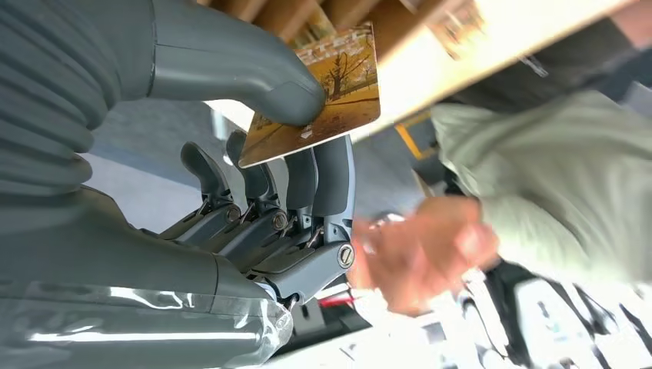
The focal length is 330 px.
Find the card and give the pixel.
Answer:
(347, 110)

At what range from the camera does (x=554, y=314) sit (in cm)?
156.2

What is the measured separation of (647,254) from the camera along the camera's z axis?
600 millimetres

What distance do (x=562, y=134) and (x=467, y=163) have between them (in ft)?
0.662

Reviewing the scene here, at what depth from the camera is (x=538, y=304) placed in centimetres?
158.7

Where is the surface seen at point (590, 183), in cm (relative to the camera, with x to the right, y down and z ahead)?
(50.6, -1.0, 62.5)

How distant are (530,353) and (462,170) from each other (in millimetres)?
1236

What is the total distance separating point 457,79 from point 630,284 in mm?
529

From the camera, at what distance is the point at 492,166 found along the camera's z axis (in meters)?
0.756

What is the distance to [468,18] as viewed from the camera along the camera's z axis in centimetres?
38.7

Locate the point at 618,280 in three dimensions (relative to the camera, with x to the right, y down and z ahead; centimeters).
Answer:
(55.3, 17.4, 61.8)

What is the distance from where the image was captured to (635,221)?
598mm

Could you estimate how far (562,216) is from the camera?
2.079 ft

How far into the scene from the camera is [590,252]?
0.616 meters

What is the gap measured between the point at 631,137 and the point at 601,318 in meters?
1.485
